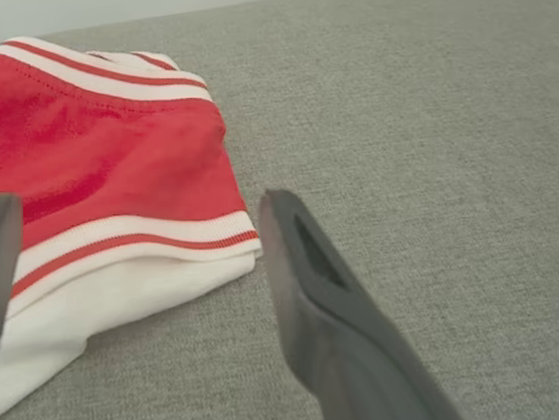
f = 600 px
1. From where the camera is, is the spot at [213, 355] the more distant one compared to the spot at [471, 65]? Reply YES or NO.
NO.
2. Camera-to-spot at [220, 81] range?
Around 12.2 inches.
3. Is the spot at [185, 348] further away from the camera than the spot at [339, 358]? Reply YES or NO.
YES.
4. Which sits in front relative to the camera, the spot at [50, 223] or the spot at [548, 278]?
The spot at [50, 223].
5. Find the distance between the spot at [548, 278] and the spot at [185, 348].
Around 4.6 inches.
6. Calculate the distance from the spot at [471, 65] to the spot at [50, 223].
Around 9.1 inches.
